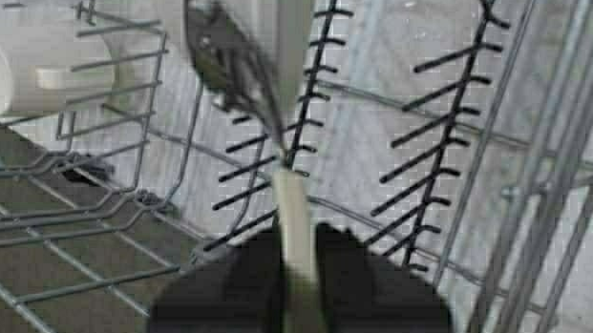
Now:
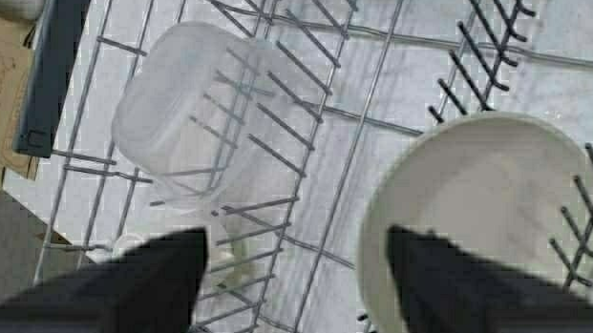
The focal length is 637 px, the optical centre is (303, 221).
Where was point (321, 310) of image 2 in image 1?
[217, 116]
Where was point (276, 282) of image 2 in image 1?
[167, 94]
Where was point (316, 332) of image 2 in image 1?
[215, 142]
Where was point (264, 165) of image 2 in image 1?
out of view
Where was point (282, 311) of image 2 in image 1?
[177, 126]
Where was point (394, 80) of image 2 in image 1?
out of view
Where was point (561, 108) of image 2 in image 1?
out of view
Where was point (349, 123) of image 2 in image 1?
out of view
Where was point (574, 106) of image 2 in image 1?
out of view
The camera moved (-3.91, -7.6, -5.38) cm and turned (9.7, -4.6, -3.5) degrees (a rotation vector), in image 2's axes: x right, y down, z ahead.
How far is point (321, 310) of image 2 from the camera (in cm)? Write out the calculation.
Match in image 1: (217, 116)
Lens distortion: small
Corrected for the turn = (217, 116) rotated by (-9.7, 4.6, 3.5) degrees = (273, 222)
Parallax in y = 222 − 310 = -88 px
Pixels from centre = 222 − 221 = 1 px
Depth = (focal length × move down − pixels from centre × move ahead) / parallax = (637 × (-7.6) − 1 × (-5.38)) / (-88) = (-4841.2 − (-5.38)) / (-88) = -4835.82 / (-88) = 55.0 cm
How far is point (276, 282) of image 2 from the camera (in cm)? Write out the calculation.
Match in image 1: (167, 94)
Lens distortion: small
Corrected for the turn = (167, 94) rotated by (-9.7, 4.6, 3.5) degrees = (226, 198)
Parallax in y = 198 − 282 = -84 px
Pixels from centre = 198 − 221 = -23 px
Depth = (focal length × move down − pixels from centre × move ahead) / parallax = (637 × (-7.6) − (-23) × (-5.38)) / (-84) = (-4841.2 − 123.74) / (-84) = -4964.94 / (-84) = 59.1 cm
